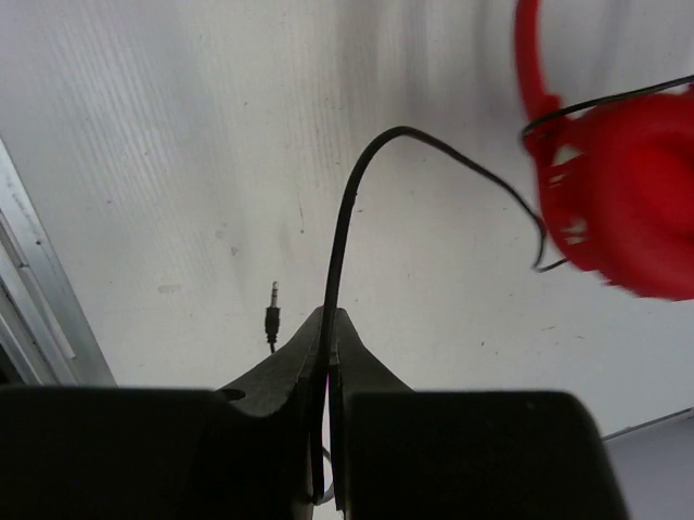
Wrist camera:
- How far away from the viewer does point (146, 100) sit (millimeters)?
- Estimated at 239 mm.
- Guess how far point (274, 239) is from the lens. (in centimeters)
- 29.3 cm.
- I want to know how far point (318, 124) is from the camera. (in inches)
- It's about 10.5 in away.
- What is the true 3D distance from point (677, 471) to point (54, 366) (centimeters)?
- 68.1 cm or so.
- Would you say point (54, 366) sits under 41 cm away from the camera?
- Yep.
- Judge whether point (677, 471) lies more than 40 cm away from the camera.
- Yep.
